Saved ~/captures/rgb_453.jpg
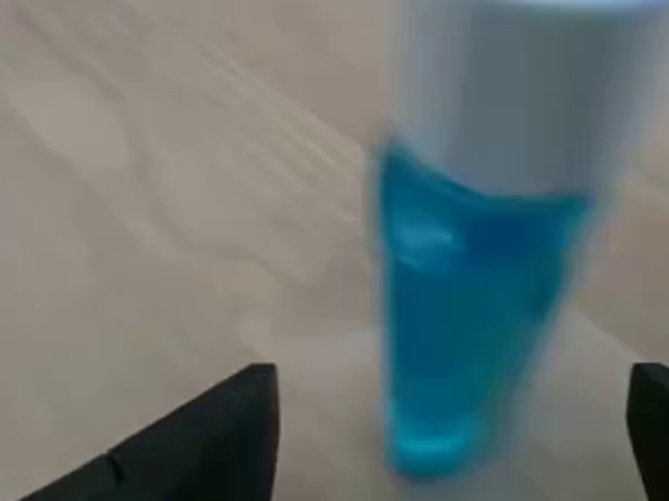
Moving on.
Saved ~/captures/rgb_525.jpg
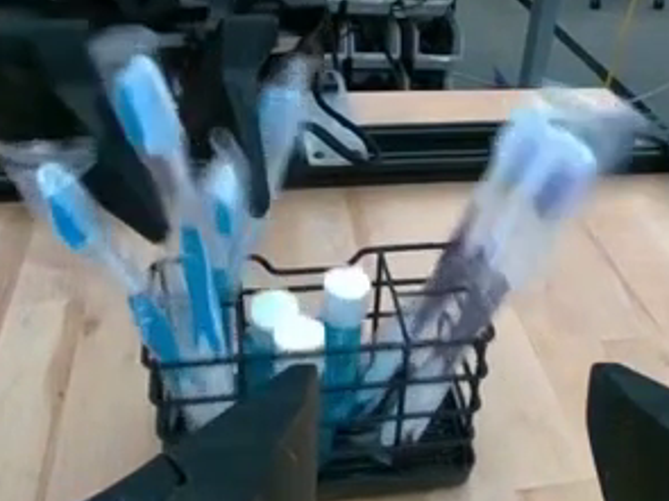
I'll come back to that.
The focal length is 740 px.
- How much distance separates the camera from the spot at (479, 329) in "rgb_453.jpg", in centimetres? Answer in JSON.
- {"result_cm": 7.8}
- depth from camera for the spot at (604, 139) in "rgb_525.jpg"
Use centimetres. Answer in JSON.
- {"result_cm": 27.7}
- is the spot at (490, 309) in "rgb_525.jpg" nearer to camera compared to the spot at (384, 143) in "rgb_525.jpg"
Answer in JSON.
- {"result": true}
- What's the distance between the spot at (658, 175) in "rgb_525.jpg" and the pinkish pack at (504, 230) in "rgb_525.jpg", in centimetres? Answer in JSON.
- {"result_cm": 40.2}
